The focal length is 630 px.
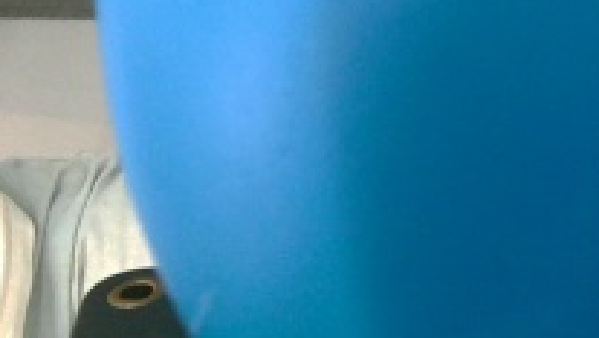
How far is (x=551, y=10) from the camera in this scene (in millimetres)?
42

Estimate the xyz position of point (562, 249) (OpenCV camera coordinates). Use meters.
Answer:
(0.020, 0.006, 0.047)

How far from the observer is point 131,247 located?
1.550 feet

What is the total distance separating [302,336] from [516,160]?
0.084 ft

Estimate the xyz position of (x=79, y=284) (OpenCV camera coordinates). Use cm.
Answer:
(-14.8, 7.9, 46.4)

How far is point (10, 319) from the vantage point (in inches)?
16.93

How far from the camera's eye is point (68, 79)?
4.236ft

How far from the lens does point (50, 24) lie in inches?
53.91

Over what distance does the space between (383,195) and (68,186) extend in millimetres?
493

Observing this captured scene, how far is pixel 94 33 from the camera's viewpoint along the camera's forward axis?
52.38 inches

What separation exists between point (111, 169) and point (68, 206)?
0.050 meters

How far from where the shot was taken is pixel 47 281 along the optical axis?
0.464 meters

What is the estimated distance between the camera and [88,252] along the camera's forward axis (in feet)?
1.547

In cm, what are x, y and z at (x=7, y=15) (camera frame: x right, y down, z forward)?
(-60.0, -32.3, 140.7)

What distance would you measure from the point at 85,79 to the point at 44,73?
0.296 ft

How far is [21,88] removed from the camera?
1307 millimetres

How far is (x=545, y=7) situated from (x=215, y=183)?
0.031m
